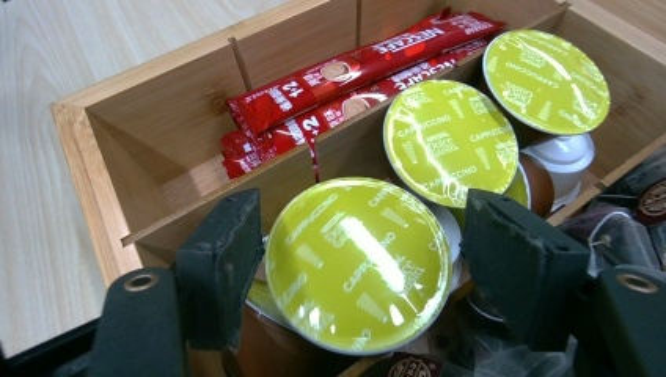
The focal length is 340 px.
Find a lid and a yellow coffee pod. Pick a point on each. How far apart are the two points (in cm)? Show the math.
Lid: pixel (450, 137), depth ≈ 12.7 cm
Yellow coffee pod: pixel (358, 255), depth ≈ 8.1 cm
Difference across the image ≈ 5.1 cm
Depth difference = 12.7 − 8.1 = 4.6 cm
Distance = √(difference across the image² + depth difference²) = √(5.1² + 4.6²) = 6.9 cm
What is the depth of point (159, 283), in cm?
6.1
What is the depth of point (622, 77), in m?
0.149
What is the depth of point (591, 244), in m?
0.129
